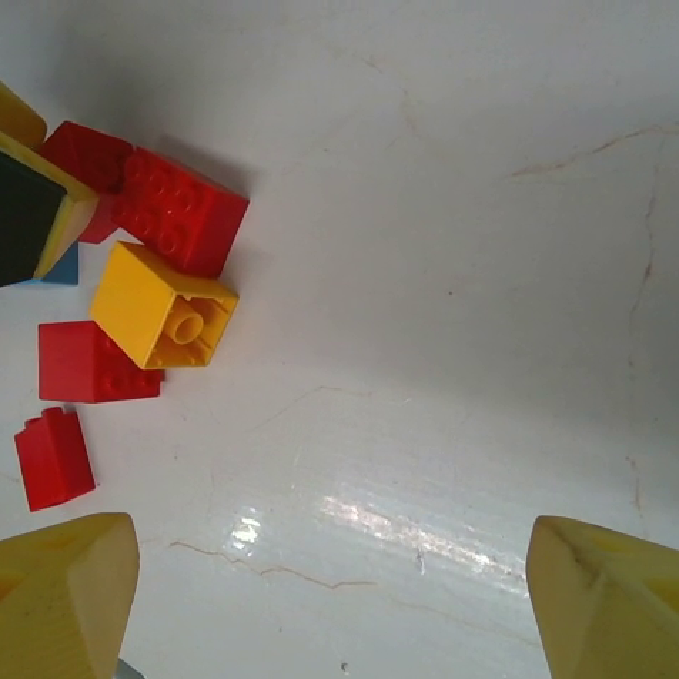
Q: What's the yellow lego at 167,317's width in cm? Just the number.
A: 4.8
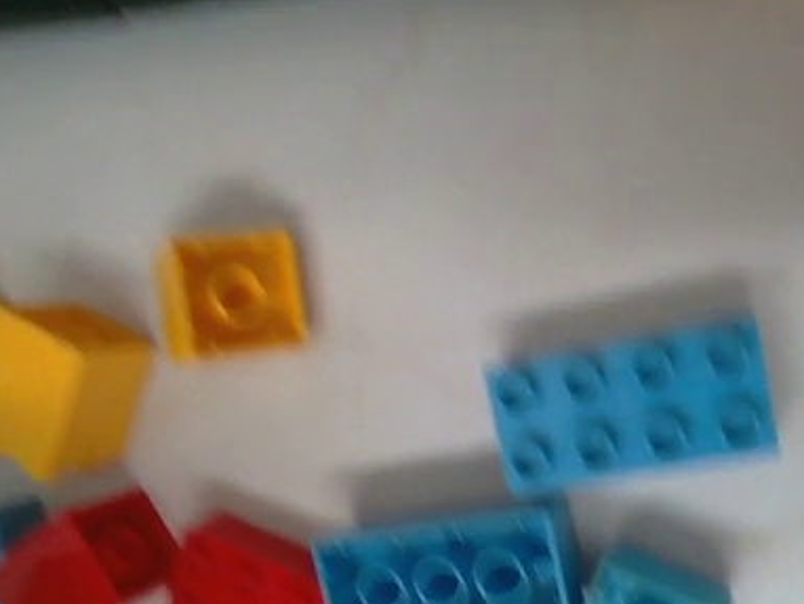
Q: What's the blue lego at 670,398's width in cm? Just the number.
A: 2.9
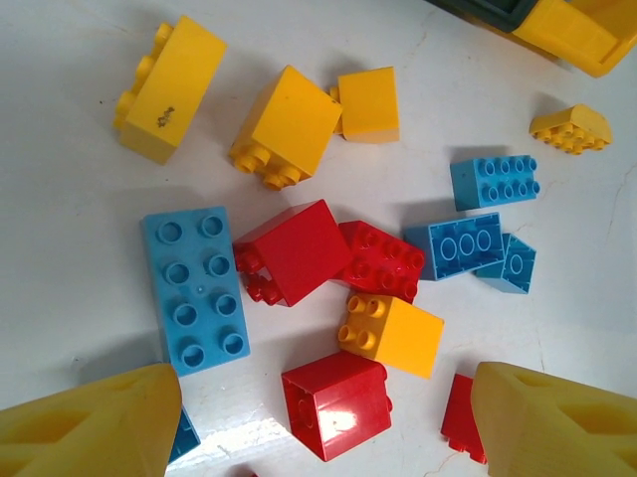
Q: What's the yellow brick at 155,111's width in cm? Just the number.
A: 2.5
